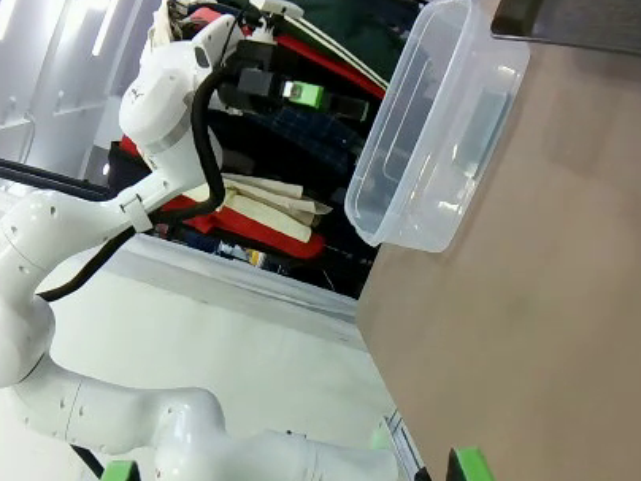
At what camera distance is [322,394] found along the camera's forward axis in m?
2.015

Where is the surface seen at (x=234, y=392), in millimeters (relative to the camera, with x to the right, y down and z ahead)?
(-307, 540, 1973)

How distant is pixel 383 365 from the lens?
0.790 metres

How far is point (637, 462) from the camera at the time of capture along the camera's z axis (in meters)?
0.325

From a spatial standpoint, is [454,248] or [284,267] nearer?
[454,248]

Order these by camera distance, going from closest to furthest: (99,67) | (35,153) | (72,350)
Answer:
(72,350) < (35,153) < (99,67)

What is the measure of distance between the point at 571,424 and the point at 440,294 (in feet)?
1.020

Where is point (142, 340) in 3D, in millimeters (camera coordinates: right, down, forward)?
(-613, 337, 1880)

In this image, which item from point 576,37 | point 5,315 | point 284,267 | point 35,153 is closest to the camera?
point 576,37

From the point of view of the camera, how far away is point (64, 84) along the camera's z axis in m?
4.548

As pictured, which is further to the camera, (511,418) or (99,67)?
(99,67)

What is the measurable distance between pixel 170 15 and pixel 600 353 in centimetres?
183.9

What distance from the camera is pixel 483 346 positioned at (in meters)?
0.571

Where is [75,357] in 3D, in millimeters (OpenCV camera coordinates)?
(-866, 404, 1867)

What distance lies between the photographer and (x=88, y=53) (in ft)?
16.035

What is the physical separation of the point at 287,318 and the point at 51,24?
10.111 ft

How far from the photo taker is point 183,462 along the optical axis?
768 mm

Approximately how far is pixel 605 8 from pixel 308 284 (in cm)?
201.2

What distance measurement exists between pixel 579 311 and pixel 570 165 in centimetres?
15.5

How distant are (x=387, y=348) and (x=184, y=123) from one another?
41.4 cm

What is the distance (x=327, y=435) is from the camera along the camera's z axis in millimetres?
2060

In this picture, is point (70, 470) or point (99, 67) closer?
point (70, 470)

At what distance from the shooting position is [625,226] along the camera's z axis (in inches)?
16.60
